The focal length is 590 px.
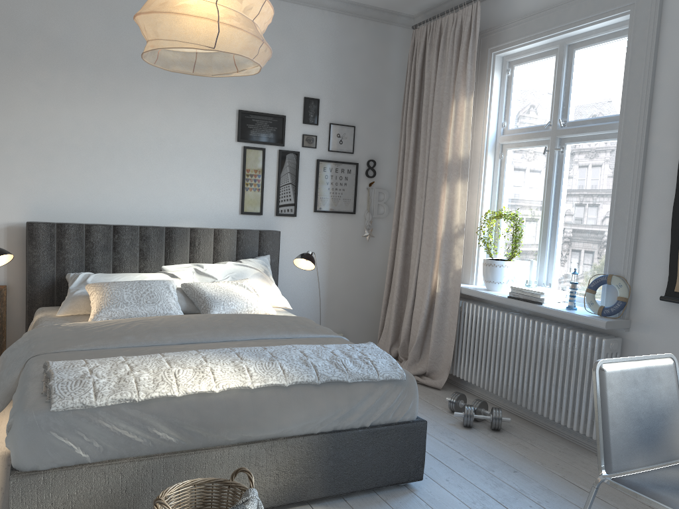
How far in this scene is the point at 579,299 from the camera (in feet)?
11.5

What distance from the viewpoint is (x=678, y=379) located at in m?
2.11

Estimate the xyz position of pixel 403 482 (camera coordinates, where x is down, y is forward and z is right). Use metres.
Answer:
(0.97, 2.62, 0.29)

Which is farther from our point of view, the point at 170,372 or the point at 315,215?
the point at 315,215

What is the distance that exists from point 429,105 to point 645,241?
74.3 inches

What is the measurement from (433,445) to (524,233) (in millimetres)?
1589

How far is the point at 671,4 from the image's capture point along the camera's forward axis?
2.88 metres

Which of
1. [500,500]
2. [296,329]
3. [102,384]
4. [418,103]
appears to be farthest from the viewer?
[418,103]

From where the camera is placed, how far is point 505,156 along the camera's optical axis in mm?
4068

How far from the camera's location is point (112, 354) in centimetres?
258

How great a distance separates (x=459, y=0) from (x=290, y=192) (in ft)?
6.11

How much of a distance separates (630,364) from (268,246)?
9.33 ft

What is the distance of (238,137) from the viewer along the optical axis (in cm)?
432

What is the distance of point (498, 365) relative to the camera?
3767 mm

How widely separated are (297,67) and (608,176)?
2.39 m

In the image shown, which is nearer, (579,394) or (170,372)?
(170,372)

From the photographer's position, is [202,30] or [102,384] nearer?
[202,30]

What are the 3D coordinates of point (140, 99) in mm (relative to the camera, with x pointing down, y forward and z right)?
(-1134, 4011, -1355)

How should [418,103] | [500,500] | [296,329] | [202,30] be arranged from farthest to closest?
[418,103], [296,329], [500,500], [202,30]

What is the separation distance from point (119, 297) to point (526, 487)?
235cm

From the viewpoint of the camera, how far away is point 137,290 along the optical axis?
3.40 m

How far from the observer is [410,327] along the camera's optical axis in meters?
4.43

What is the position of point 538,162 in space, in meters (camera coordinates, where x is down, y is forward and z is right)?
(-0.67, 3.82, 1.29)
